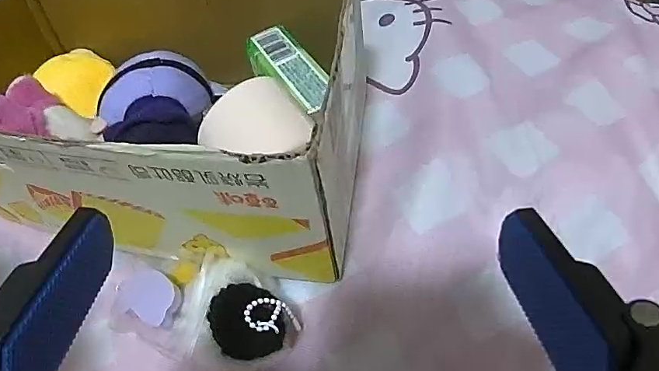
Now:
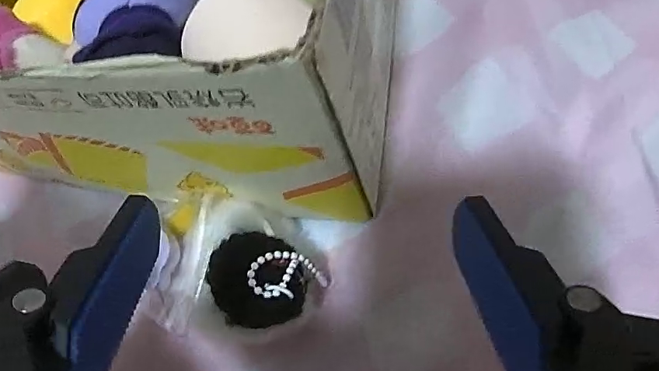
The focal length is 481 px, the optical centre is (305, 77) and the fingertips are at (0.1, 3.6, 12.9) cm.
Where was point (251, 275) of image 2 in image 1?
[247, 314]
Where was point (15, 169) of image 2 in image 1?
[23, 218]
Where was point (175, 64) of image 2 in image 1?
[215, 153]
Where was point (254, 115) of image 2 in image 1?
[265, 193]
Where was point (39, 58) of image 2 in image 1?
[68, 128]
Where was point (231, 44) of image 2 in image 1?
[244, 139]
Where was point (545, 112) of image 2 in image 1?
[479, 203]
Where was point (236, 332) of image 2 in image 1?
[228, 362]
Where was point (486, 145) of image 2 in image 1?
[430, 227]
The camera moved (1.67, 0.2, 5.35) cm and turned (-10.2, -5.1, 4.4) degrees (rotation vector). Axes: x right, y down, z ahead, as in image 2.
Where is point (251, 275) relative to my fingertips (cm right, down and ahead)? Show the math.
Same point in image 1: (247, 314)
Lens distortion: too large to triangulate
Depth by eye ≈ 14.8 cm
Right of the camera ≈ -1.8 cm
Down from the camera ≈ 6.5 cm
From the fingertips = (right, down, depth) − fingertips = (-1.8, 6.5, 14.8) − (0.1, 3.6, 12.9) = (-1.9, 2.9, 1.9) cm
Would the fingertips close on that exact spot? no
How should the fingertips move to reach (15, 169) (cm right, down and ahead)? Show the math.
Same point in image 1: (23, 218)
Lens distortion: large, but it has little effect on this depth
Corrected for the turn = (23, 218) rotated by (10.2, 5.1, -4.4) degrees = (94, 142)
Disparity in x = 94 − 15 = 79 px
Pixels from centre = 94 − 305 = -211 px
Depth = (focal length × move right − pixels from centre × move ahead) ÷ disparity = (481 × 1.67 − (-211) × 5.35) ÷ 79 = (803.27 − (-1128.85)) ÷ 79 = 1932.12 ÷ 79 = 24.5 cm
Right of the camera ≈ -17.4 cm
Down from the camera ≈ 5.5 cm
From the fingertips = (right, down, depth) − fingertips = (-17.4, 5.5, 24.5) − (0.1, 3.6, 12.9) = (-17.5, 1.9, 11.6) cm
Would the fingertips close on that exact spot? no
